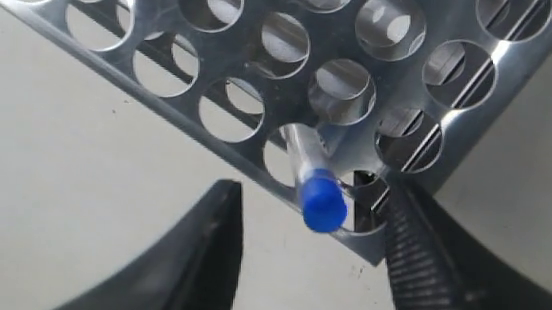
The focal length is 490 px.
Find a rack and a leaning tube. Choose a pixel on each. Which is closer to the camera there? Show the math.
Rack: at (121, 55), depth ≈ 16.0 cm
Leaning tube: at (312, 165), depth ≈ 13.7 cm
Depths: 13.7 < 16.0
Closer to the camera: leaning tube
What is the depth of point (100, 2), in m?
0.193
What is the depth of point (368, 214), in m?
0.165
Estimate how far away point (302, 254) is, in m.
0.255
